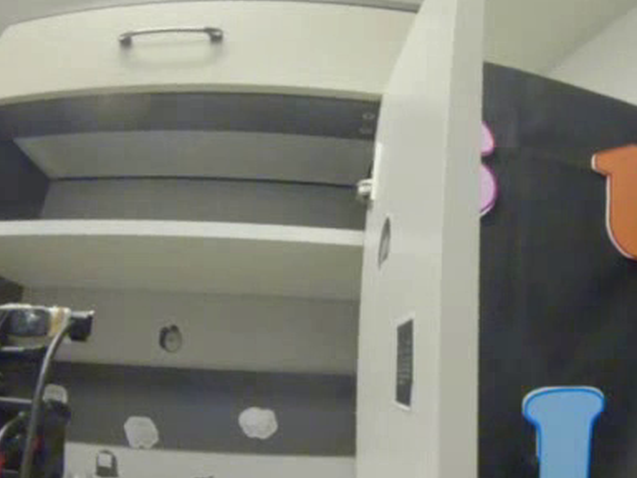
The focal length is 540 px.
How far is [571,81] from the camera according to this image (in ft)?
5.134

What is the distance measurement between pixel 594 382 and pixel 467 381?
68.8cm

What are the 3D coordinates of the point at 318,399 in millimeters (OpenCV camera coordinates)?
(-6, 231, 658)

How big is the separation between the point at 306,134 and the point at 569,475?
669 mm

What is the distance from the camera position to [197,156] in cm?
64.5

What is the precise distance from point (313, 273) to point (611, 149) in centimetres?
63.3

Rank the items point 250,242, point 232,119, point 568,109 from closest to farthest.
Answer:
point 250,242, point 232,119, point 568,109

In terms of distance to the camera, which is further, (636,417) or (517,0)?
(517,0)

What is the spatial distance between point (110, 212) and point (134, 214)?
40mm

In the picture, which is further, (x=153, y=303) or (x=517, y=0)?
(x=517, y=0)

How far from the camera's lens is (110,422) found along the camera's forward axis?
646 mm

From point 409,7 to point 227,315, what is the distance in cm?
47.1

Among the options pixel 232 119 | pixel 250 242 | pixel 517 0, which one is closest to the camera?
pixel 250 242

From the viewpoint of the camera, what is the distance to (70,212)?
27.97 inches

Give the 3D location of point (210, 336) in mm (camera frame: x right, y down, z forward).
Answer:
(-145, 136, 683)

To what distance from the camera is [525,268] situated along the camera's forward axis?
762mm

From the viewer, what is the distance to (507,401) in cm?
70.2

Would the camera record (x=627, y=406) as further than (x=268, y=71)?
Yes

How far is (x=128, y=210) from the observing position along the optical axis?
0.712 metres

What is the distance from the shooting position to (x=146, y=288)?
0.684 metres

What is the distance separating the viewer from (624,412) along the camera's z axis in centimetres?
69.3

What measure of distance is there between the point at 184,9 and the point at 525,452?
800mm

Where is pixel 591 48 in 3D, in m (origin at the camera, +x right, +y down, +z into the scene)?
(0.815, -0.769, 1.504)
